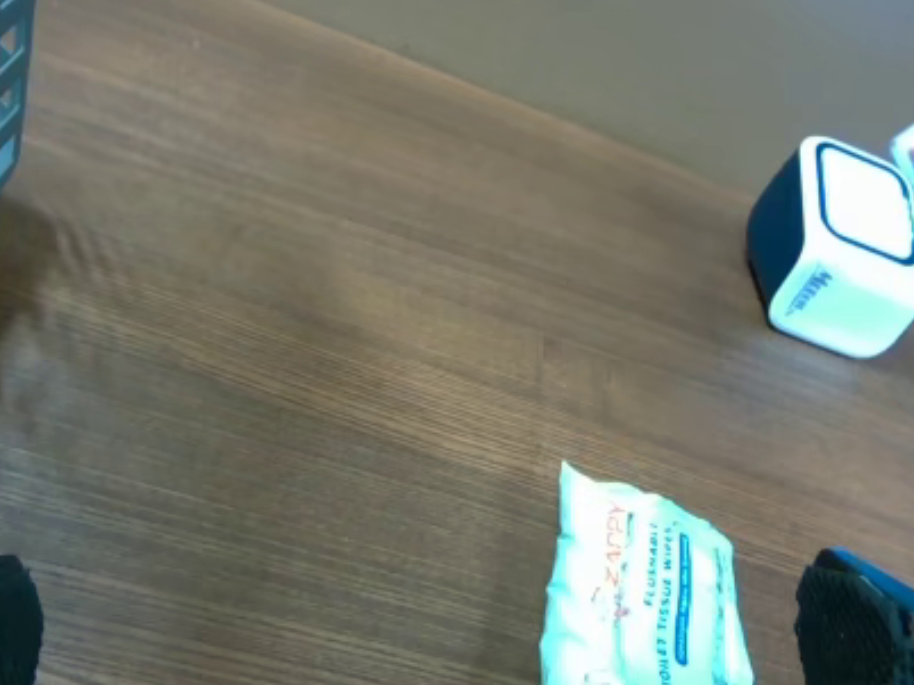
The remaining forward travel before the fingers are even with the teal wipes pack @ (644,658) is 98 millimetres.
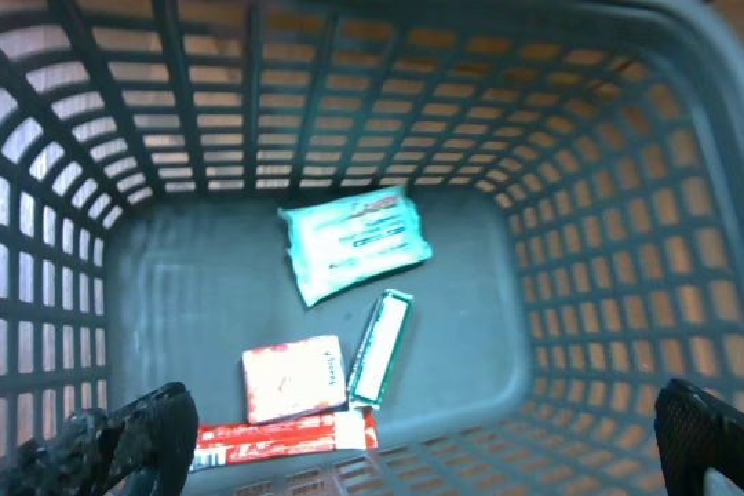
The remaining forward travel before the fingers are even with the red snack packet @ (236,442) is 165 millimetres.
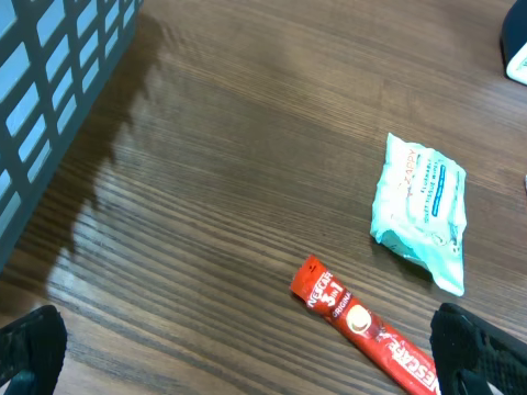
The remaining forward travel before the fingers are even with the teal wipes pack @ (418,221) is 162 millimetres.
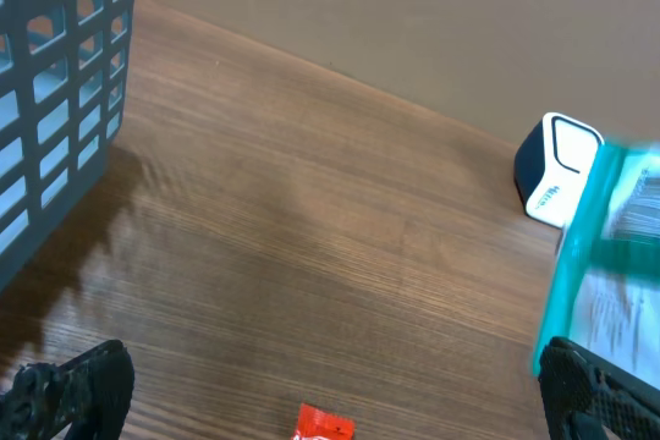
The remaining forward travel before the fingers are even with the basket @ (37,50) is 101 millimetres.
